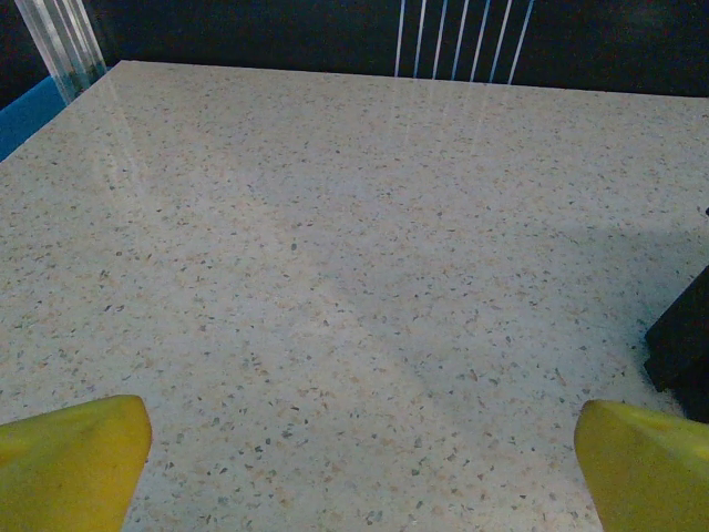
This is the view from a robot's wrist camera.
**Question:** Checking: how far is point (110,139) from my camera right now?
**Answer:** roughly 32.9 cm

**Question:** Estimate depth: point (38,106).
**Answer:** roughly 40.0 cm

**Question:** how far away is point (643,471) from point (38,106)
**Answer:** roughly 51.1 cm

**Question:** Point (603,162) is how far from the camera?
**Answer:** roughly 32.5 cm

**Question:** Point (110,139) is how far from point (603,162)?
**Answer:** roughly 37.8 cm

